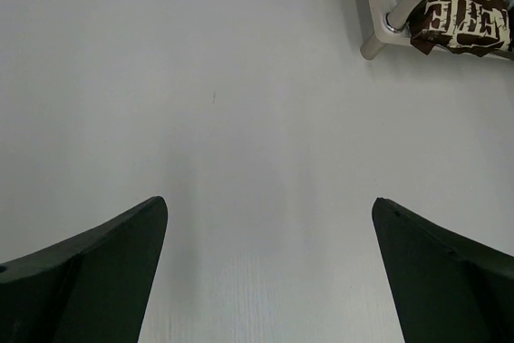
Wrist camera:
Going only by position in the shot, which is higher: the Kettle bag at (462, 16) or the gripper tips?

the Kettle bag at (462, 16)

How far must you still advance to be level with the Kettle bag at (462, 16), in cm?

32.0 cm

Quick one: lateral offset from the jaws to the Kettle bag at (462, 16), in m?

0.222 m to the right

